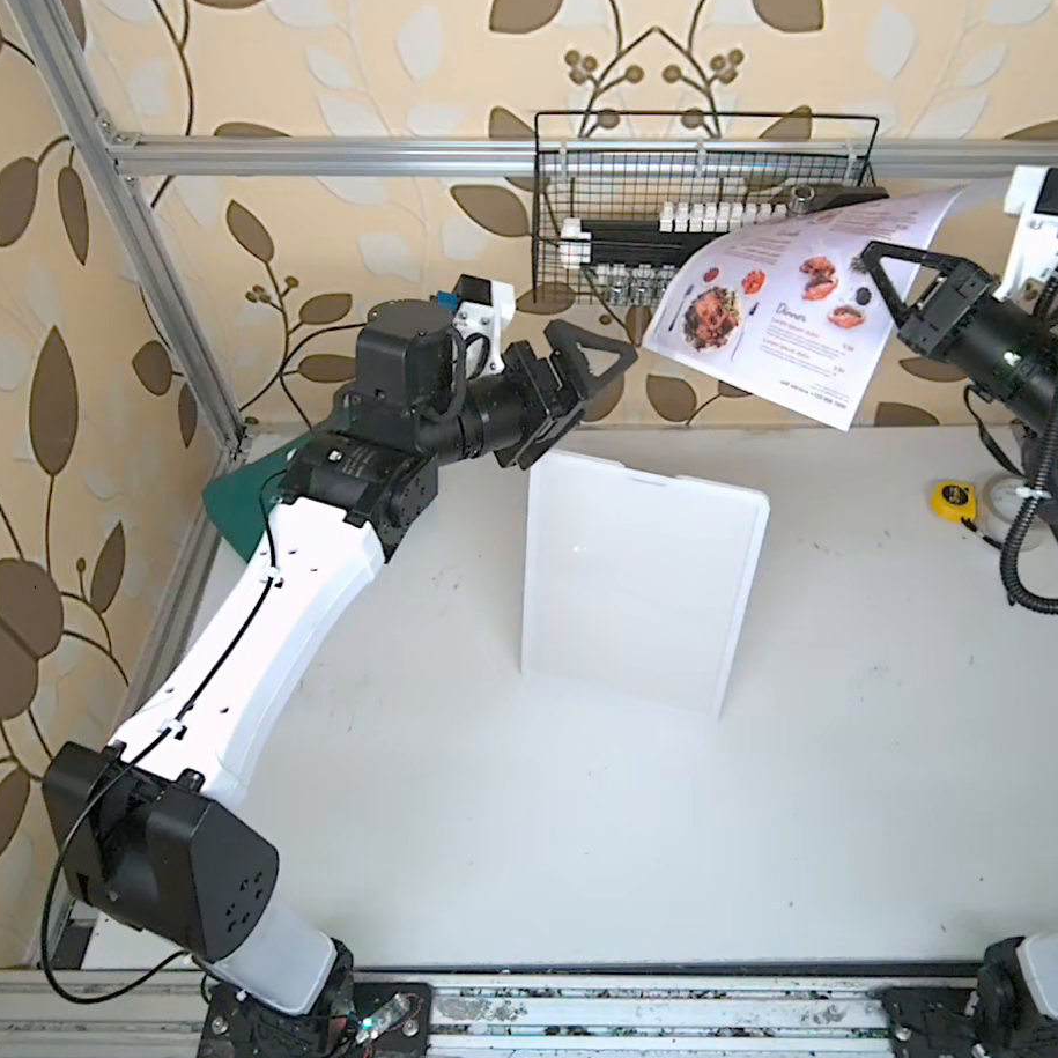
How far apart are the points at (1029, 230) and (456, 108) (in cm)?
60.2
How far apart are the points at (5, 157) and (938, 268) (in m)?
0.852
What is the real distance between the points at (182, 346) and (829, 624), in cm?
91.7
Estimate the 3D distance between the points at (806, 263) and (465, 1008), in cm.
71.5
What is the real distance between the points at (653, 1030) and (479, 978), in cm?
16.5
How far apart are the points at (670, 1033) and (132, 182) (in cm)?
105.1
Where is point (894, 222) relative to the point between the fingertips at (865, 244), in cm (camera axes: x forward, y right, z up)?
-0.1, 2.2, 1.6
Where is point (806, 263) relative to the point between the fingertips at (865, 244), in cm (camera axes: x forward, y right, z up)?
3.5, -3.6, -0.4
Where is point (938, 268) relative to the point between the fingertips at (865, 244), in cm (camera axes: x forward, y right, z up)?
-4.1, 3.8, -3.0
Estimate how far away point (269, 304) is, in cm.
110.5
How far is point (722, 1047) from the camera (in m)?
0.752
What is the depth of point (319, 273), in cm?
106.7
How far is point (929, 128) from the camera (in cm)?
92.2
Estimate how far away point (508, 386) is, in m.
0.641
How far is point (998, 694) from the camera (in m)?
0.908
